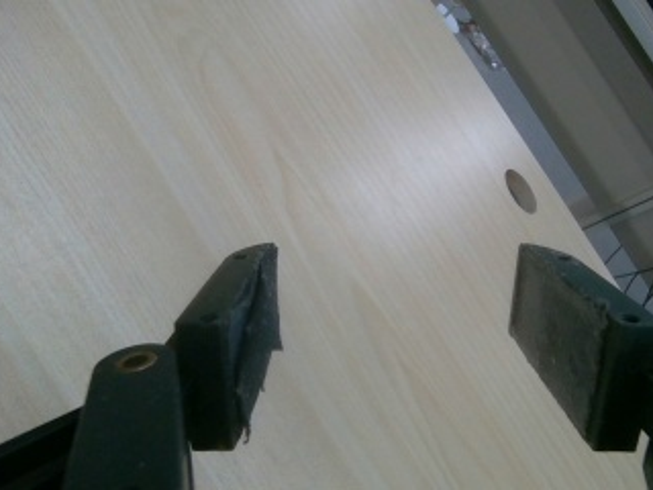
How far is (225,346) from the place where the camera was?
70mm

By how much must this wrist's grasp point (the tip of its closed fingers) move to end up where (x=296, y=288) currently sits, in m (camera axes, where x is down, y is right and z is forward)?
(0.016, -0.031, 0.117)

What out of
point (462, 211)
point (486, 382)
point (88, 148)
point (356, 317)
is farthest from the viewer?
point (462, 211)

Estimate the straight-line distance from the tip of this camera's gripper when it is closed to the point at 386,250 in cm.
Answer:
17.1

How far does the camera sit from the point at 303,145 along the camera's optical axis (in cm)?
27.5

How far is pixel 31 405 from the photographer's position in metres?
0.15

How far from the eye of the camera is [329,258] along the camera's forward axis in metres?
0.25

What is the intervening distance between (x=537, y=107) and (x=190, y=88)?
1.87m

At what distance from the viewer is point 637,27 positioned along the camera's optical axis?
3.922 ft

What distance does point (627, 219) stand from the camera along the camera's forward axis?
1.68 m

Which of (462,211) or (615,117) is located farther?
(615,117)

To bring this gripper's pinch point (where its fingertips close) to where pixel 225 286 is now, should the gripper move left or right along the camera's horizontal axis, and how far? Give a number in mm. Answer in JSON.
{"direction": "left", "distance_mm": 34}

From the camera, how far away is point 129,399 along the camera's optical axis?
0.196ft

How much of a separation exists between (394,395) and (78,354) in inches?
6.01

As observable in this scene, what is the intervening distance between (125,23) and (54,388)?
18.0cm

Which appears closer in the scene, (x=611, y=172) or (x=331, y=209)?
(x=331, y=209)

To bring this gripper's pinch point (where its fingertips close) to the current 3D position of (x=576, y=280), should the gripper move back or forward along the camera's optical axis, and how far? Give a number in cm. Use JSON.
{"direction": "back", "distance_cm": 3.3}

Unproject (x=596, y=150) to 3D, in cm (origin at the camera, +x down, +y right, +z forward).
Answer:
(-37.6, 107.1, 168.2)

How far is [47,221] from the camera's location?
173 millimetres

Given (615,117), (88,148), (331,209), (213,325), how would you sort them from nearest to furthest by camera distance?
(213,325)
(88,148)
(331,209)
(615,117)

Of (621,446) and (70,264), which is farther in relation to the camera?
(70,264)

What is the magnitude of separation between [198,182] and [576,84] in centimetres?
187.0

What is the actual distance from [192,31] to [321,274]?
0.516ft

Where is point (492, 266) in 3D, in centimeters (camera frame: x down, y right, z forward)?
(1.7, 13.5, 35.2)

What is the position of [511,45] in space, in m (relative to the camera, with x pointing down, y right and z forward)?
(-0.820, 0.761, 1.772)

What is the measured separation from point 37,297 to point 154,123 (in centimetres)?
9.7

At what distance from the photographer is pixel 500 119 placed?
0.49 meters
